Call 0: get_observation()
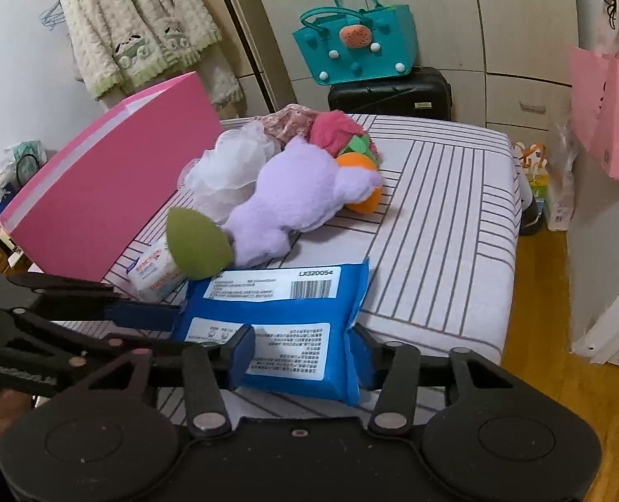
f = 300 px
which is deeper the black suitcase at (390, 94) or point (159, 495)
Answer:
the black suitcase at (390, 94)
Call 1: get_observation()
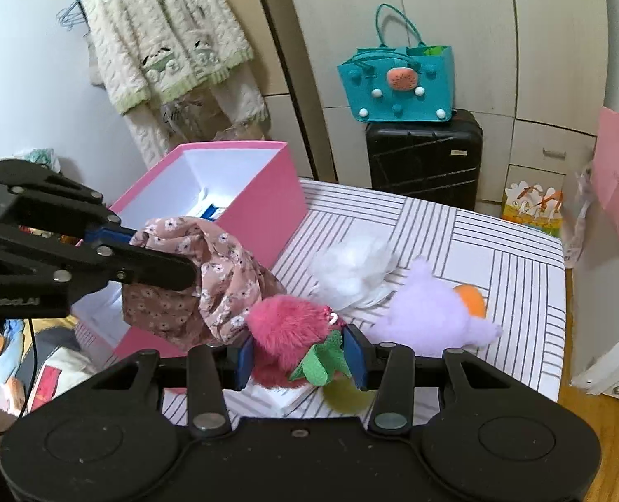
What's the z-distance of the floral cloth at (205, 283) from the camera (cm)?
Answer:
14.9 centimeters
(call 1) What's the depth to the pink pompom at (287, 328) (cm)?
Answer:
13.1 centimeters
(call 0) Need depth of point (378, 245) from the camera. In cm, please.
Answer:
20.7 centimeters
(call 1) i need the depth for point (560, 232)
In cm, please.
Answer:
87.1 centimeters
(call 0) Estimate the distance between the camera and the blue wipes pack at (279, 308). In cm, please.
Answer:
16.7 centimeters
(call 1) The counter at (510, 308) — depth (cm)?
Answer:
26.3 centimeters
